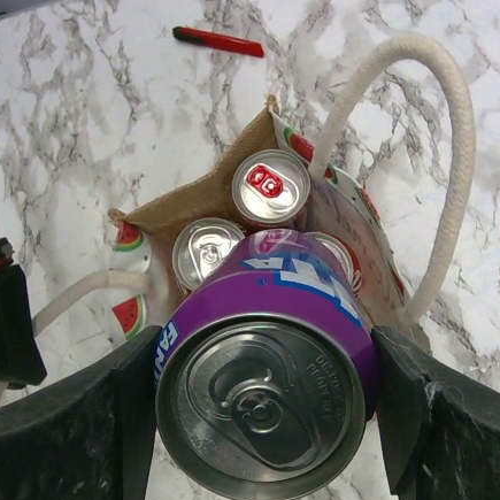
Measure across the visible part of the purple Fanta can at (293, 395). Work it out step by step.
Physical size ≈ 6.1 cm
Opposite edges: (188, 296), (354, 452)
Size in the image = √((354 − 188)² + (452 − 296)²) = 228 px
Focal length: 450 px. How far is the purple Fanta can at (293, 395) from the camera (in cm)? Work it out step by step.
Depth = focal length × physical size ÷ size in the image = 450 × 6.1 ÷ 228 = 12.0 cm
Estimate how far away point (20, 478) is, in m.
0.06
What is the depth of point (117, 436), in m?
0.10
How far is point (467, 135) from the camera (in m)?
0.17
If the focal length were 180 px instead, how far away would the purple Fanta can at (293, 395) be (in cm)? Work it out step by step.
Depth = focal length × physical size ÷ size in the image = 180 × 6.1 ÷ 228 = 4.8 cm
